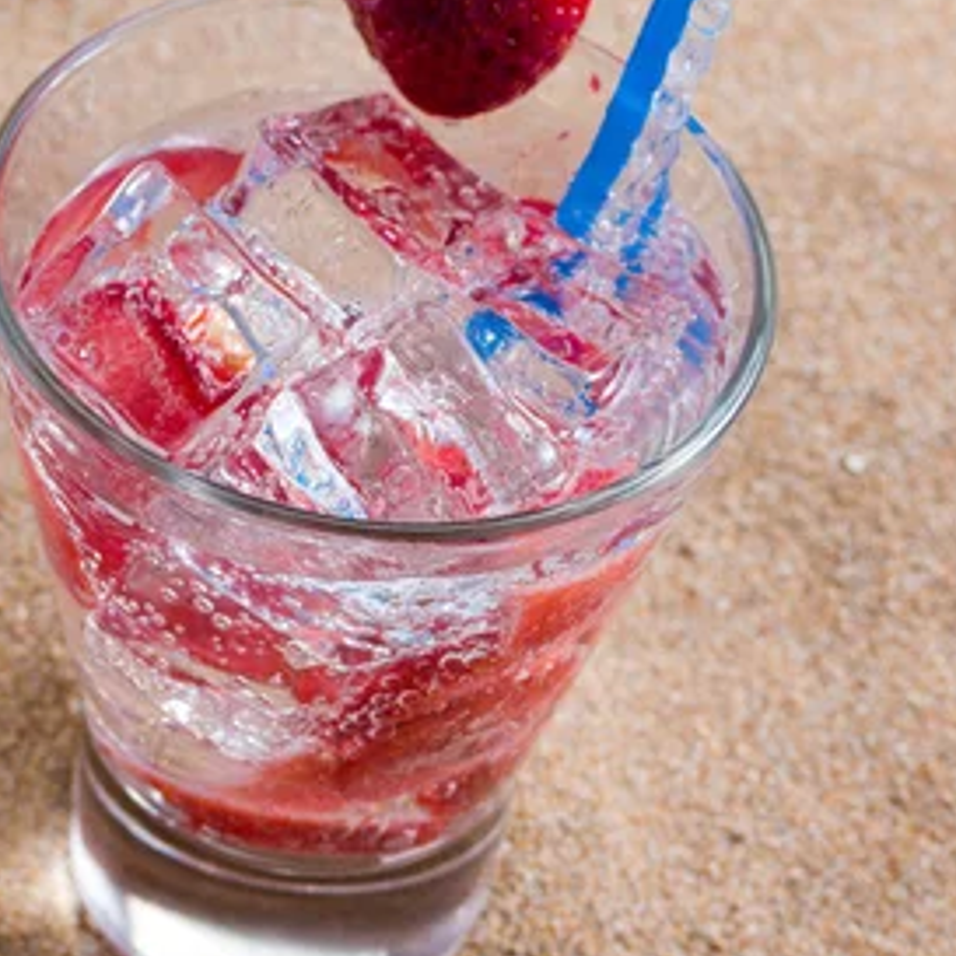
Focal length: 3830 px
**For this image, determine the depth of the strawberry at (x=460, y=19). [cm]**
~42.2 cm.

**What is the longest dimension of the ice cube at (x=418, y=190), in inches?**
~1.5 in.

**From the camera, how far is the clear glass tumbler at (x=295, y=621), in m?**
~0.418 m.

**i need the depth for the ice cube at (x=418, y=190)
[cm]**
~44.8 cm.

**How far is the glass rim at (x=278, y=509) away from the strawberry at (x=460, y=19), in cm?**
~6.1 cm.

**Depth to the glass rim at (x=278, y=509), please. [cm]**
~39.8 cm.

